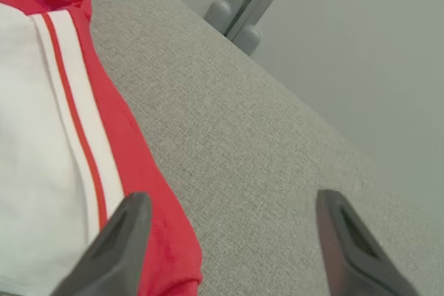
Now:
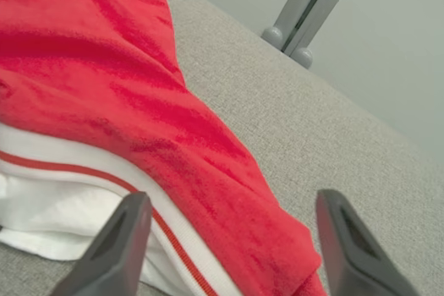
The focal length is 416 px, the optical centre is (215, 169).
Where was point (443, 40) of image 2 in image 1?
[391, 28]
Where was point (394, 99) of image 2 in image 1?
[339, 86]
